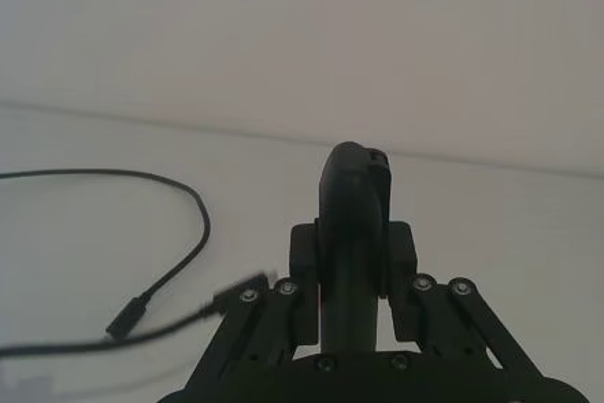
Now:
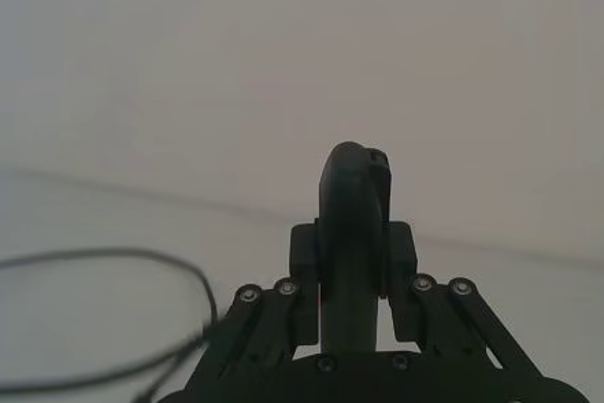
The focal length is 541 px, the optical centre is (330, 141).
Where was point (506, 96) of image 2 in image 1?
[506, 8]
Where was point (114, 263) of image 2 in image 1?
[110, 185]
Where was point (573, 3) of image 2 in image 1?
out of view
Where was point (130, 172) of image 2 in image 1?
[125, 100]
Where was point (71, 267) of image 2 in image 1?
[68, 190]
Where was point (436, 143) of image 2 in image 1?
[434, 60]
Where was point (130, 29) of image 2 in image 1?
out of view
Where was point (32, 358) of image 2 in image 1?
[30, 272]
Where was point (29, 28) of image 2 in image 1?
out of view
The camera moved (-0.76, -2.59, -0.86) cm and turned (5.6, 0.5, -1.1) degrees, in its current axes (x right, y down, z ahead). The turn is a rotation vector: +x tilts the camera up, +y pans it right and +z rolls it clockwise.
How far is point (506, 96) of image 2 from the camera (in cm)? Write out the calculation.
In image 1: (506, 8)
Lens distortion: small
Without the rotation = (506, 8) rotated by (-5.6, -0.5, 1.1) degrees = (500, 66)
Shift in y = 66 - 96 = -30 px
Pixels from centre = 66 - 141 = -75 px
Depth = (focal length * move down - pixels from centre * move ahead) / shift = (541 * (-2.59) - (-75) * (-0.86)) / (-30) = (-1401.19 - 64.5) / (-30) = -1465.69 / (-30) = 48.9 cm
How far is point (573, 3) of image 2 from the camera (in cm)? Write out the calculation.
In image 1: out of view, so can't triangulate
Estimated depth: about 44.4 cm
